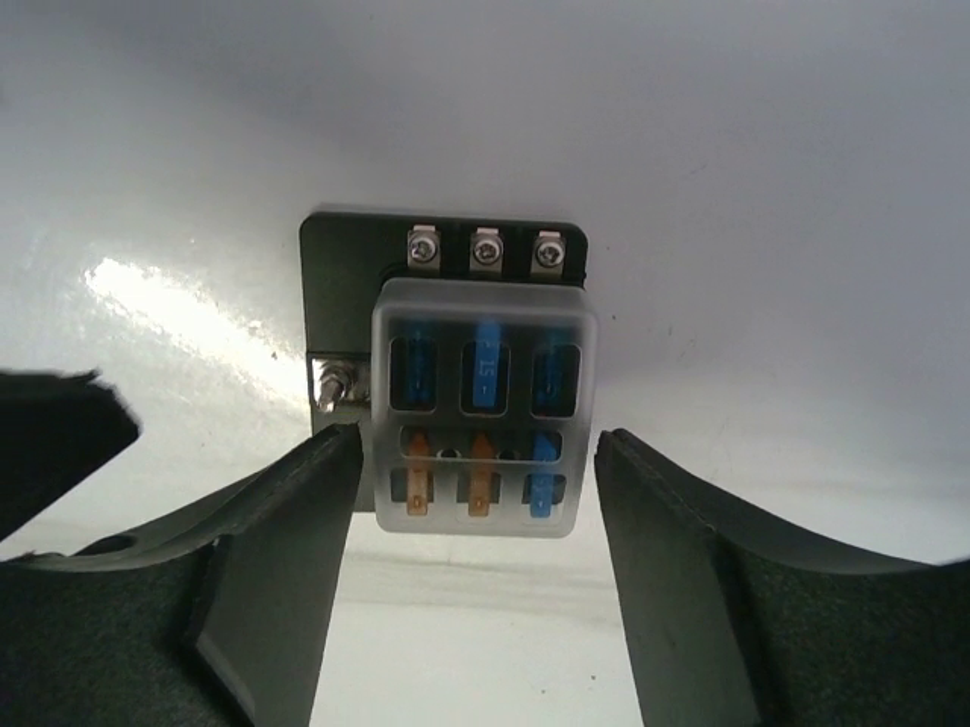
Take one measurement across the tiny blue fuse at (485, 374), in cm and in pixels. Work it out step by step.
Real span ≈ 2.0 cm
Endpoints: (484, 408), (488, 322)
Span in the image = √((488 - 484)² + (408 - 322)²) = 86 px
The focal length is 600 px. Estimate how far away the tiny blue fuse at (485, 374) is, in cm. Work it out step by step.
Depth = focal length × real span / span in the image = 600 × 2.0 / 86 = 14.0 cm
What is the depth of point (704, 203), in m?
0.150
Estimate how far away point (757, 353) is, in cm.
16.7
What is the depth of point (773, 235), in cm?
15.4
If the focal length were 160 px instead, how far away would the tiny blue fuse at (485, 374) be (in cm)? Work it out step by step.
Depth = focal length × real span / span in the image = 160 × 2.0 / 86 = 3.7 cm
